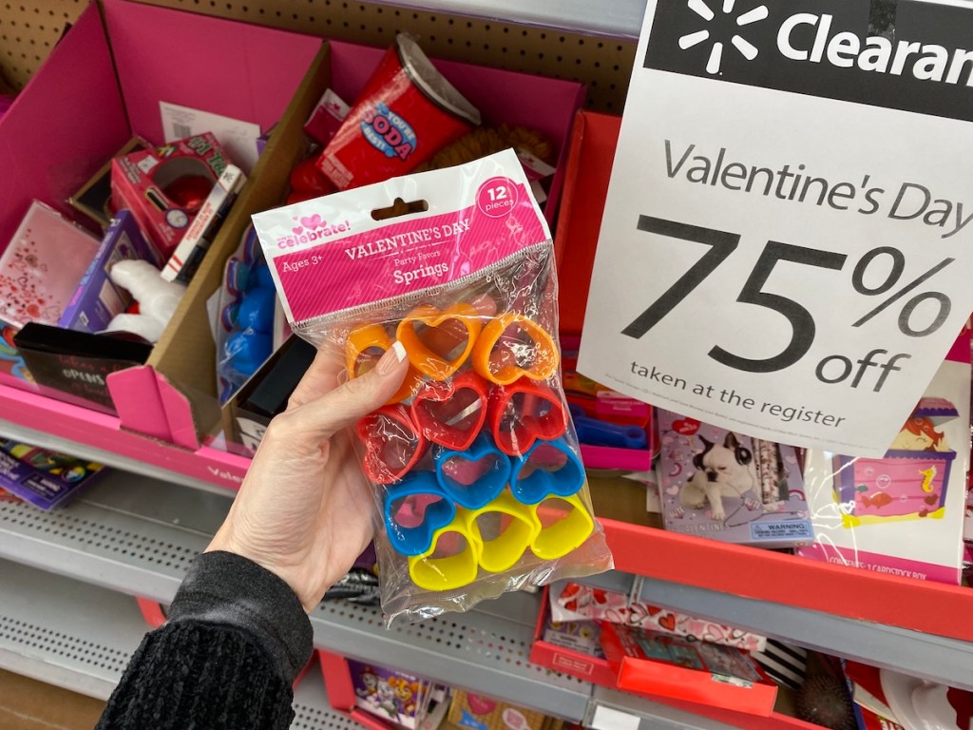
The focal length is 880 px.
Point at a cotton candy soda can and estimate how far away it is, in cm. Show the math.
Position in the image: (397, 120)
Edges: (333, 182), (442, 77)
Apparent size = √((442 − 333)² + (182 − 77)²) = 151 px
Physical size ≈ 9.7 cm
Distance = focal length × physical size / apparent size = 880 × 9.7 / 151 = 56.5 cm
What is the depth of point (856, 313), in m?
0.417
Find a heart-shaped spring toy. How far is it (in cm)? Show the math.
Position in the image: (439, 337)
Edges: (407, 354), (479, 318)
Apparent size = √((479 − 407)² + (354 − 318)²) = 80 px
Physical size ≈ 3.8 cm
Distance = focal length × physical size / apparent size = 880 × 3.8 / 80 = 41.8 cm
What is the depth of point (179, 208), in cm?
63.9
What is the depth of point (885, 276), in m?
0.402
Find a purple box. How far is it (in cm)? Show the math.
Position in the image: (99, 281)
Edges: (79, 331), (134, 217)
Apparent size = √((134 − 79)² + (331 − 217)²) = 127 px
Physical size ≈ 8.8 cm
Distance = focal length × physical size / apparent size = 880 × 8.8 / 127 = 61.0 cm
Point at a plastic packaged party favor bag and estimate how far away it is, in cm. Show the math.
Position in the image: (460, 379)
Edges: (391, 181), (511, 590)
Apparent size = √((511 − 391)² + (590 − 181)²) = 426 px
Physical size ≈ 20.3 cm
Distance = focal length × physical size / apparent size = 880 × 20.3 / 426 = 41.9 cm
